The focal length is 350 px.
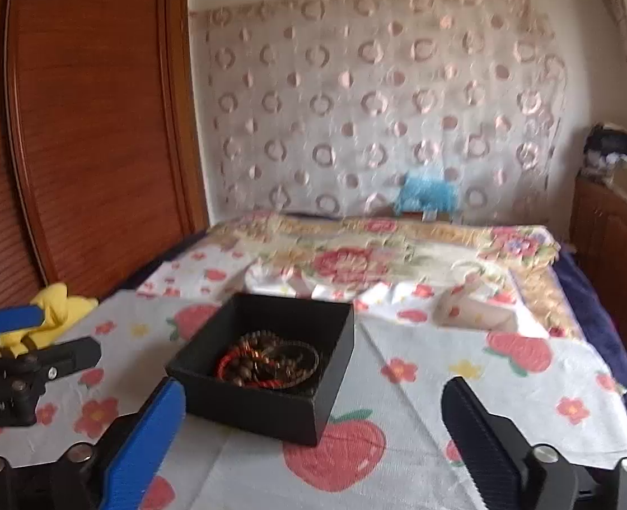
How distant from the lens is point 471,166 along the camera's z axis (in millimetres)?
1846

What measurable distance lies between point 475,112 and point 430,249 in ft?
3.542

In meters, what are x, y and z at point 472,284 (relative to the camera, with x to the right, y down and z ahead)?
(0.412, 0.071, 0.825)

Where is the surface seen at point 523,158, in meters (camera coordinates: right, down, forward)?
(1.216, -0.592, 1.691)

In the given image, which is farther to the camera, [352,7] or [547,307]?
[352,7]

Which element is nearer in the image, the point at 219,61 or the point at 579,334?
the point at 579,334

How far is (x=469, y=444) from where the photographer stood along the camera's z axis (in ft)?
0.263

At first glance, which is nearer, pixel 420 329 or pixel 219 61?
pixel 420 329

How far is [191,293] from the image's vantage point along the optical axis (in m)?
0.934

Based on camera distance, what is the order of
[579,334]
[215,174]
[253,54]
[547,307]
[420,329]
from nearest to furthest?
1. [420,329]
2. [579,334]
3. [547,307]
4. [253,54]
5. [215,174]

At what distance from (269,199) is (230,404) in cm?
213.1

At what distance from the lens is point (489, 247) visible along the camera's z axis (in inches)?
46.54

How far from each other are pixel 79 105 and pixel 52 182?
258 mm

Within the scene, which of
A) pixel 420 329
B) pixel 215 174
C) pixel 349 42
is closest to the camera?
pixel 420 329

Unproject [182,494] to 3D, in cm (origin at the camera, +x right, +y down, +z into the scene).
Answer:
(-9.6, 17.0, 19.2)

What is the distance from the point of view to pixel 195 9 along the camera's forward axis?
186.0 centimetres

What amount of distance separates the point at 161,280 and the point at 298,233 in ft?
2.067

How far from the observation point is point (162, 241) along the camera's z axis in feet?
4.177

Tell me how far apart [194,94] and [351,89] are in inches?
42.29

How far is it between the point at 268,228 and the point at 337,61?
3.795 feet

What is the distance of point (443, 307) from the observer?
0.848m

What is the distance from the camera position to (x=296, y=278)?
3.348 feet

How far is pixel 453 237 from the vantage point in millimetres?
1266
